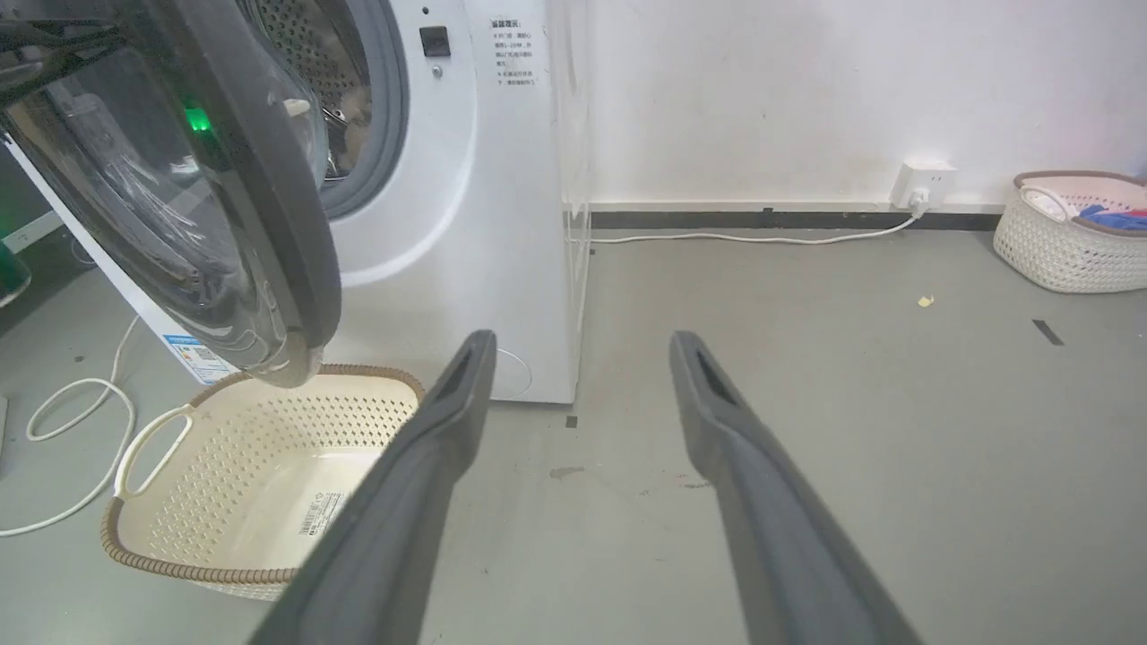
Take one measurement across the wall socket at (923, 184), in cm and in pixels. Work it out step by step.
Physical span ≈ 10.5 cm
Edge pixels: (895, 184), (950, 185)
Apparent span = sqrt((950 - 895)^2 + (185 - 184)^2) = 55 px
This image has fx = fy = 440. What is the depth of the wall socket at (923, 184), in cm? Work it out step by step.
Distance from the camera = focal length * physical span / apparent span = 440 * 10.5 / 55 = 84.0 cm
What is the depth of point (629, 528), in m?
0.52
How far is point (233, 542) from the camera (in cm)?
51.8
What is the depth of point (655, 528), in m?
0.52
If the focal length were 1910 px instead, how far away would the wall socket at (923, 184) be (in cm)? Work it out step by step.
Distance from the camera = focal length * physical span / apparent span = 1910 * 10.5 / 55 = 364.6 cm
